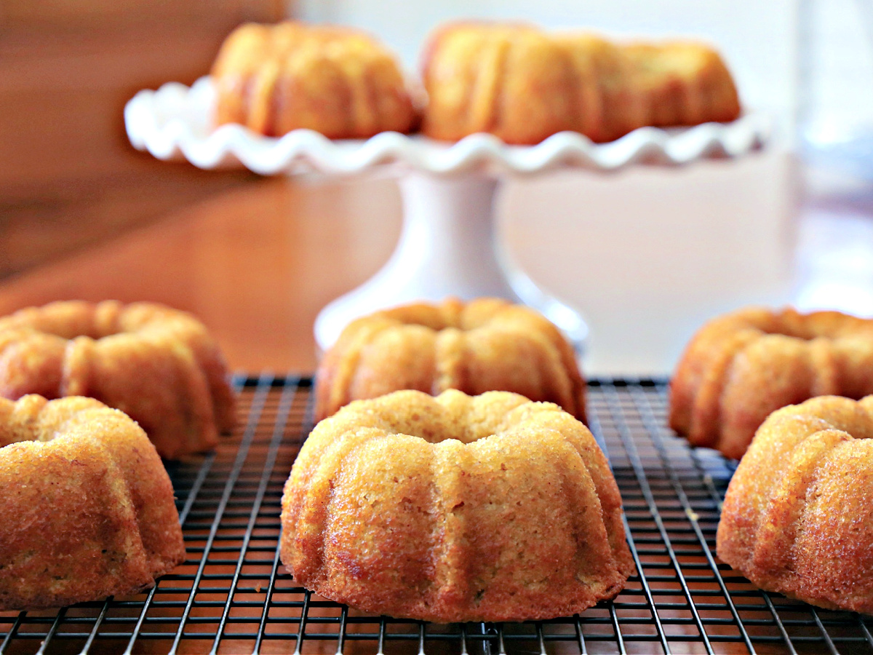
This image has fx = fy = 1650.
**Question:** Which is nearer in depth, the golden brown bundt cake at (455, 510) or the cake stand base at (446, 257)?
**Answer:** the golden brown bundt cake

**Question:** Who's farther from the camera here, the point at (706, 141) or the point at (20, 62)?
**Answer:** the point at (20, 62)

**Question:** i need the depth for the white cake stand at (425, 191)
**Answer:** ~756 mm

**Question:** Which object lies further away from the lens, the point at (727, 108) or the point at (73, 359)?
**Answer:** the point at (727, 108)

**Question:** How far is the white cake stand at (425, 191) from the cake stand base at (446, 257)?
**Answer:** ~34 mm

